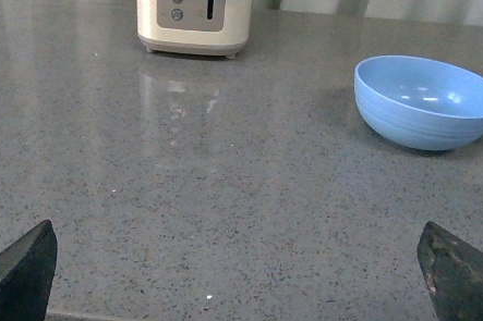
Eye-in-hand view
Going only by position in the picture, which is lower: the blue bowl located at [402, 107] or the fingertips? the fingertips
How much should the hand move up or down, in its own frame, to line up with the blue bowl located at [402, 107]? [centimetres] 8.3 centimeters down
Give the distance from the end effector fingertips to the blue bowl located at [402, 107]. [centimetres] 31.2 centimeters
